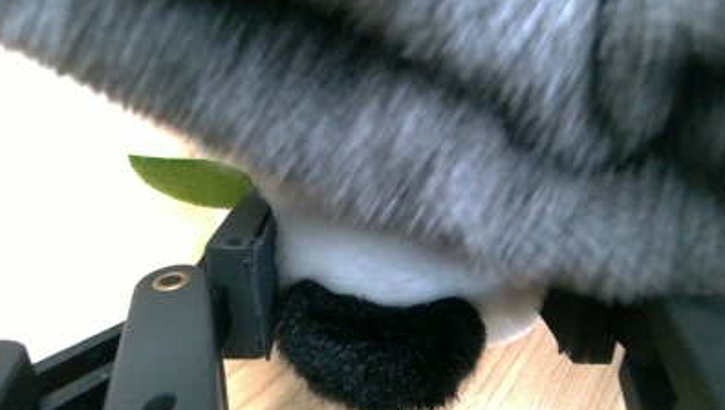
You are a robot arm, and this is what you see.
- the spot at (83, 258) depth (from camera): 13 centimetres
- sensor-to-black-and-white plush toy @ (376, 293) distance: 9 centimetres
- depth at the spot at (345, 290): 9 centimetres
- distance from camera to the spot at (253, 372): 12 centimetres
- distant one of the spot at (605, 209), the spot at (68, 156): the spot at (68, 156)
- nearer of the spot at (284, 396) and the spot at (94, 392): the spot at (94, 392)
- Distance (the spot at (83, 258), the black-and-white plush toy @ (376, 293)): 10 centimetres
